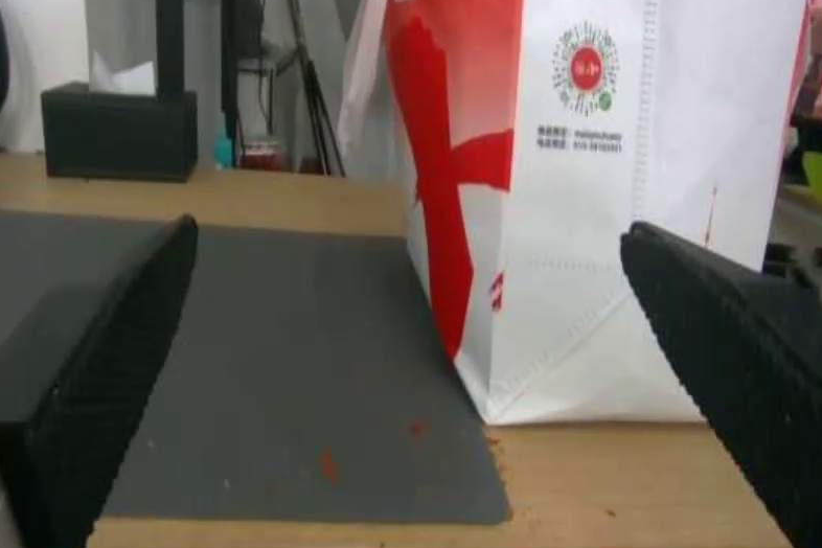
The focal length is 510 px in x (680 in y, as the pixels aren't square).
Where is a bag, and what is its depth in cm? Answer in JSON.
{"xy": [593, 23], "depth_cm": 32.1}
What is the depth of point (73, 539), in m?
0.07
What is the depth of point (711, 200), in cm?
33.7
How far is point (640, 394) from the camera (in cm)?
35.8
